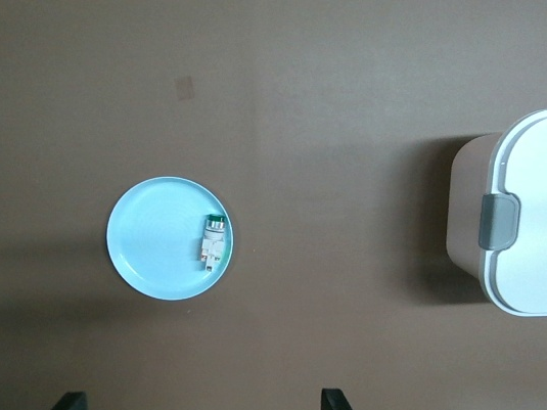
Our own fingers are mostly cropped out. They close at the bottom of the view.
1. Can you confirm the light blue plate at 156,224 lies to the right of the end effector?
No.
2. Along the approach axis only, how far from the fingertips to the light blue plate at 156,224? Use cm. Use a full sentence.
In the pointing direction, the distance still to close between the jaws and the light blue plate at 156,224 is 43.3 cm.
